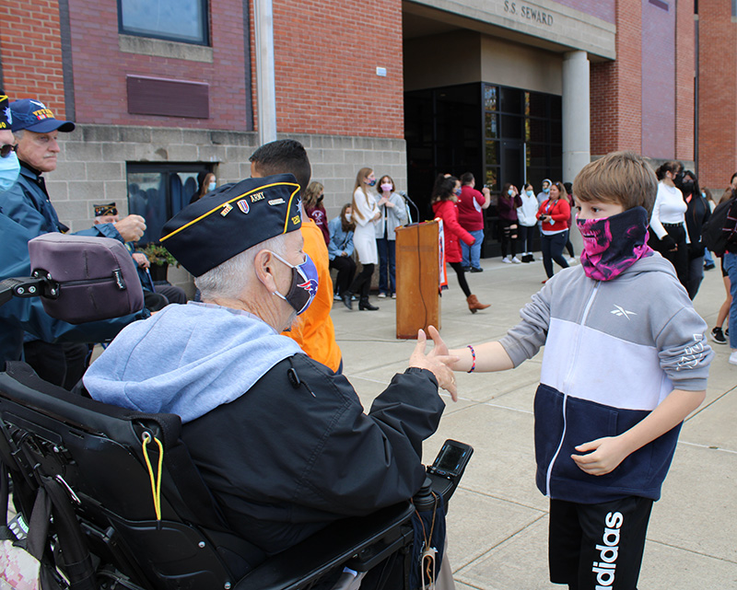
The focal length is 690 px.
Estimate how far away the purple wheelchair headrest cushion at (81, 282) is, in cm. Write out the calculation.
Endpoints: (32, 271), (137, 271)
Physical span ≈ 29.1 cm
Apparent span = 137 − 32 = 105 px
Distance from the camera = focal length × physical span ÷ apparent span = 690 × 29.1 ÷ 105 = 191.2 cm
